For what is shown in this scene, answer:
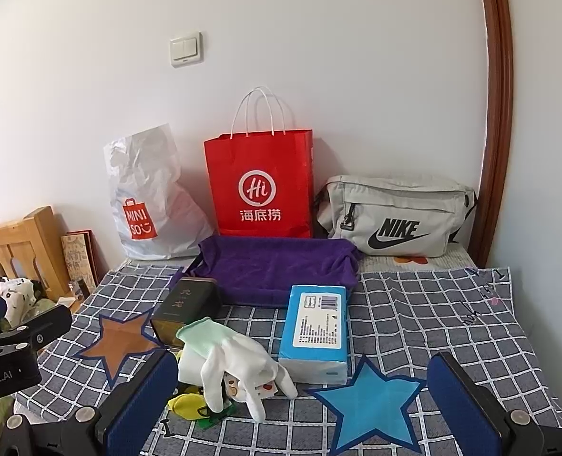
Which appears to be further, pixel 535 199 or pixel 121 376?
pixel 535 199

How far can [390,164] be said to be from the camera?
0.722m

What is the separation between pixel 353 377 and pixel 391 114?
2.018 feet

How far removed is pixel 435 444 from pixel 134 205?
0.717 meters

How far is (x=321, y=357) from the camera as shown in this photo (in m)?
0.343

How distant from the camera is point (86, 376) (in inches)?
14.66

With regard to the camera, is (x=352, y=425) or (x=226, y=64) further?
(x=226, y=64)

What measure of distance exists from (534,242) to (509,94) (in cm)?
38.3

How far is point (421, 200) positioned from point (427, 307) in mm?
257

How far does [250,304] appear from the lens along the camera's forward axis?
524mm

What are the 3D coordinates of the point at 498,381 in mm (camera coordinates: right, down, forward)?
(323, 218, 302)

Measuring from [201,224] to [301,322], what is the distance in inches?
16.21

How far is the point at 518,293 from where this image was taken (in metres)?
0.542

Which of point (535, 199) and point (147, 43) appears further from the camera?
point (147, 43)

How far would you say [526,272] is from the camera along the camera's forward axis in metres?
0.517

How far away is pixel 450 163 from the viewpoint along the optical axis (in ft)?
2.272

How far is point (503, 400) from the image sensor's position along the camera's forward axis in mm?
269

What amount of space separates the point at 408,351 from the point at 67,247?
1.149 metres

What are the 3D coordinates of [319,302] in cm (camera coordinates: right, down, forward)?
(5.8, 11.4, 43.9)

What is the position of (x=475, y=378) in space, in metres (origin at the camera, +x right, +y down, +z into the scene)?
(0.286, 0.215, 0.321)

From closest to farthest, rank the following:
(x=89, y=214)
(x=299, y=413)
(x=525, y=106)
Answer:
(x=299, y=413) < (x=525, y=106) < (x=89, y=214)

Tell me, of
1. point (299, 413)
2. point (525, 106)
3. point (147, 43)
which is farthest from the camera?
point (147, 43)

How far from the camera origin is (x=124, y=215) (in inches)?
25.84
